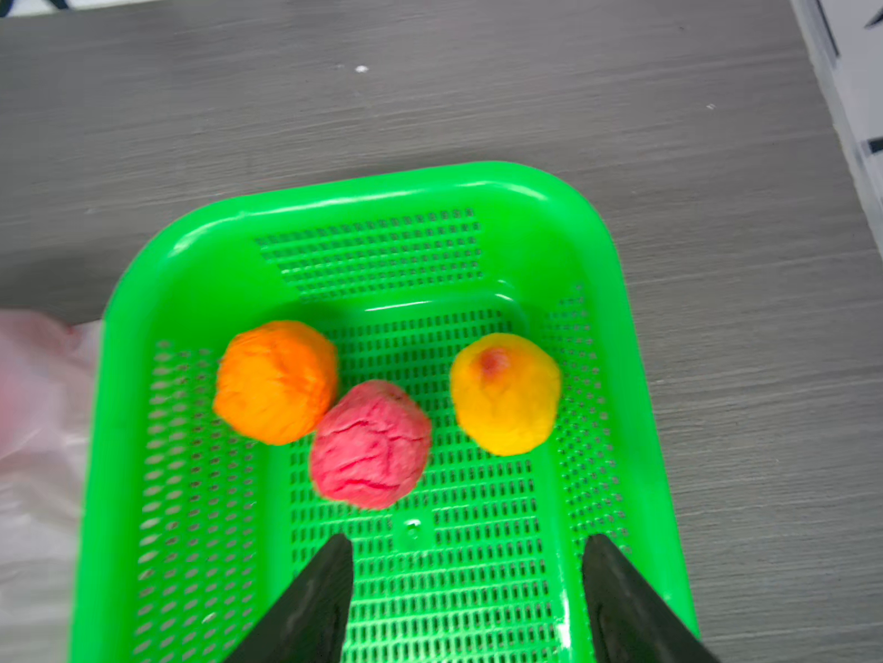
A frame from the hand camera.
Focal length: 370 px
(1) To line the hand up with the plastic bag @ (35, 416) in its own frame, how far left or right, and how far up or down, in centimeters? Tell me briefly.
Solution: Go 24.7 cm to the left and 4.2 cm down.
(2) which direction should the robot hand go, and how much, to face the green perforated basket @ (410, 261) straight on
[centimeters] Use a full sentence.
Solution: The offset is 4.6 cm to the left and 1.9 cm up.
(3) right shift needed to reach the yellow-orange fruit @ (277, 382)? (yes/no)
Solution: No
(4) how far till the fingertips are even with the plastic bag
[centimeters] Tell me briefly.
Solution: Around 10.3 cm to go.
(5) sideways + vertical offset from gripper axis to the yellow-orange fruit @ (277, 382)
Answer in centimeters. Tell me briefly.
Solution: Move 11.6 cm to the left and 3.0 cm down.
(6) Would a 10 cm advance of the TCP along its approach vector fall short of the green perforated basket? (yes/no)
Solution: Yes
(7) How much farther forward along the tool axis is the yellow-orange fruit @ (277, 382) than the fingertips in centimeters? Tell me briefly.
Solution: Approx. 11.9 cm.
